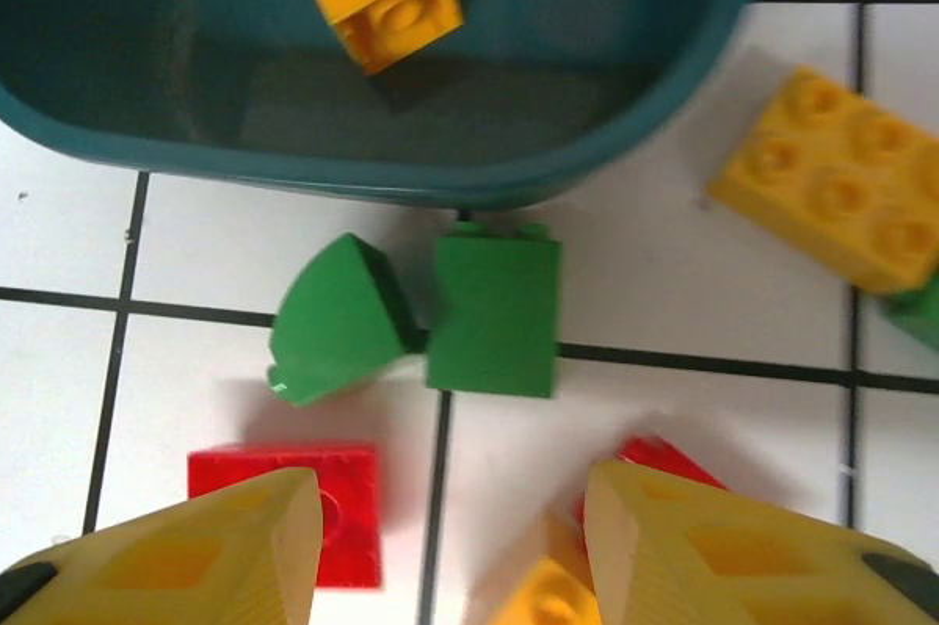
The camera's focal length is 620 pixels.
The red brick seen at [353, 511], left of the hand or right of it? Left.
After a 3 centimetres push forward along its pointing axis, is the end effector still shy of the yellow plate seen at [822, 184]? Yes.
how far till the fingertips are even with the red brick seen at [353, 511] ~3.6 centimetres.
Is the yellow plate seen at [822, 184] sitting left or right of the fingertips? Right.
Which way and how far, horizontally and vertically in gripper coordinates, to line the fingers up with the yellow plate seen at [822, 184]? Right 8.5 centimetres / up 2.8 centimetres.
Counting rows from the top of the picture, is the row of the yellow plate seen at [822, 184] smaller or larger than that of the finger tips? Smaller.
